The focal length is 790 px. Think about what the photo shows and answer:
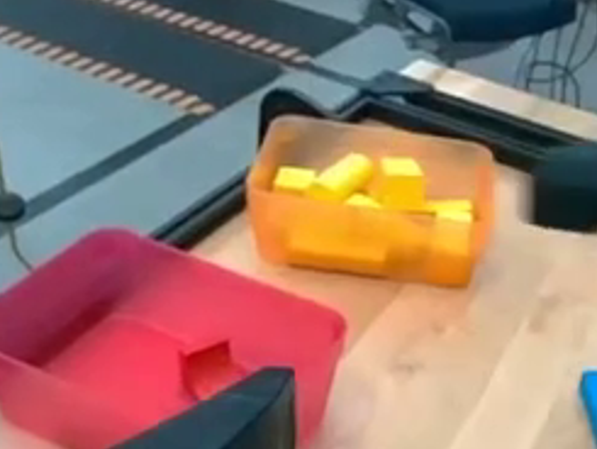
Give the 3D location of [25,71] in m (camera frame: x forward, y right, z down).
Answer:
(2.641, -0.818, -0.460)

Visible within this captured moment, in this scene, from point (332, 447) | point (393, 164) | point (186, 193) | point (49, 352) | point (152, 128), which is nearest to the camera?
point (332, 447)

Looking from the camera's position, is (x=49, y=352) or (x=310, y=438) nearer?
(x=310, y=438)

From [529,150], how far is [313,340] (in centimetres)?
39.0

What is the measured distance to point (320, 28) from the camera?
3.140m

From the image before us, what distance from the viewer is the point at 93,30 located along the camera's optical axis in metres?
2.946

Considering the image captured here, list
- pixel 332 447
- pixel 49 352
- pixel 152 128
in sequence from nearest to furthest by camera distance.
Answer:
1. pixel 332 447
2. pixel 49 352
3. pixel 152 128

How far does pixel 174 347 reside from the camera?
537mm

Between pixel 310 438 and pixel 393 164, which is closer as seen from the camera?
pixel 310 438

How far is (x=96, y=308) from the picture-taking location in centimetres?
55.0

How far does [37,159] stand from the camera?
223.0cm

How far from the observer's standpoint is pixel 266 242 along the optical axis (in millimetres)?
620

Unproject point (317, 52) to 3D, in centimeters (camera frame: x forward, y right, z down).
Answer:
(293.8, 8.2, -61.6)

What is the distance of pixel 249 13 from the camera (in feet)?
10.488

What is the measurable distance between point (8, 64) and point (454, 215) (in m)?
2.337

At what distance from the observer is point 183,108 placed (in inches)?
98.80

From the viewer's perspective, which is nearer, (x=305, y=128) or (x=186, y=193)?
(x=305, y=128)

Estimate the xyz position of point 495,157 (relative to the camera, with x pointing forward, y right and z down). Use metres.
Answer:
(0.770, 0.196, -0.066)

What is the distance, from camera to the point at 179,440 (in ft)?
0.278

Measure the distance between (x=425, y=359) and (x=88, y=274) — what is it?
227 millimetres

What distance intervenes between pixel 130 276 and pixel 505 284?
28.0 cm

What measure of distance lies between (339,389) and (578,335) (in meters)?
0.190

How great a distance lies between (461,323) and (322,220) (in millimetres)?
128
